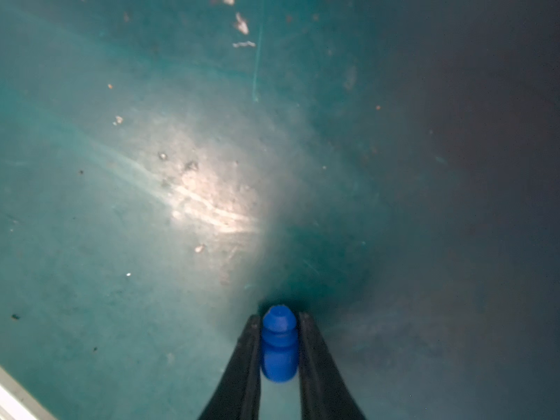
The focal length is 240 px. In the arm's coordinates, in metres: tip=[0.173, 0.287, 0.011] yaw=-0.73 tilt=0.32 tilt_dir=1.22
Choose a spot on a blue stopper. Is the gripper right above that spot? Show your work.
Blue stopper: pixel (279, 322)
Going straight down, the gripper lands at: (275, 330)
Error right in the picture ≈ 0.002 m
Error up in the picture ≈ 0.010 m
Picture right, in the arm's axes = (cos(yaw), sin(yaw)) = (cos(-0.73), sin(-0.73)) = (0.745, -0.667)
Picture up, in the arm's axes = (-sin(yaw), cos(yaw)) = (0.667, 0.745)
Move = error right × picture right + error up × picture up = 0.002 × (0.745, -0.667) + 0.010 × (0.667, 0.745) = (0.008, 0.006) m
Target = tip + move = (0.173, 0.287) + (0.008, 0.006) = (0.181, 0.293) m
Distance to move = √(0.008² + 0.006²) = 0.010 m
Lined up (within 0.02 m)? 0.010 < 0.02, so yes
